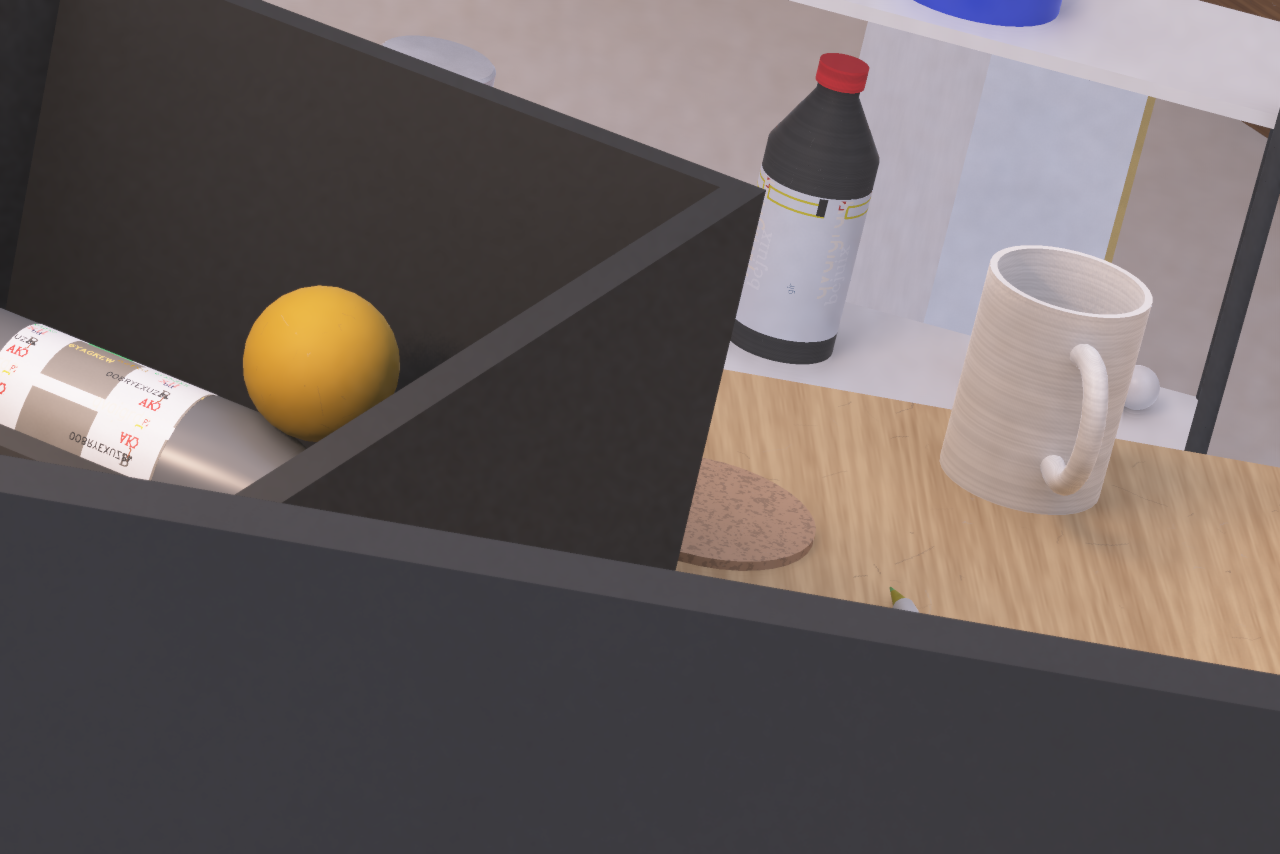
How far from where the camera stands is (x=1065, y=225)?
3915mm

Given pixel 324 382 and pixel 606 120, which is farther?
pixel 606 120

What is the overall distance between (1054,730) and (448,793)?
14.8cm

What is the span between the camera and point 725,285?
1.939m

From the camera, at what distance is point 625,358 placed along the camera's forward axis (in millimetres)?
1869

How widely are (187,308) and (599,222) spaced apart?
0.182 m

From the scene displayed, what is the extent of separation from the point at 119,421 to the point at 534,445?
189mm

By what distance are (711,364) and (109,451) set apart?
0.722 feet

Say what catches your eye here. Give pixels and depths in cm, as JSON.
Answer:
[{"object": "mug", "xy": [1045, 379], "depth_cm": 213.0}]

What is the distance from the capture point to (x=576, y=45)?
5.106 m

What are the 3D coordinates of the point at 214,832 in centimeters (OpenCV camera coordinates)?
(-10.4, 9.9, 131.1)

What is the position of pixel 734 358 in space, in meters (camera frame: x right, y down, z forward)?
(0.057, -0.041, 3.232)

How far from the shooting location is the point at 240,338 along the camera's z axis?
6.700 ft

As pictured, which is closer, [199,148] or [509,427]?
[509,427]

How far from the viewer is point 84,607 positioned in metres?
1.284

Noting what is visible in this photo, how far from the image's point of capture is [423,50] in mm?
3271

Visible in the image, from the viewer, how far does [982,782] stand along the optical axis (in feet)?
4.308
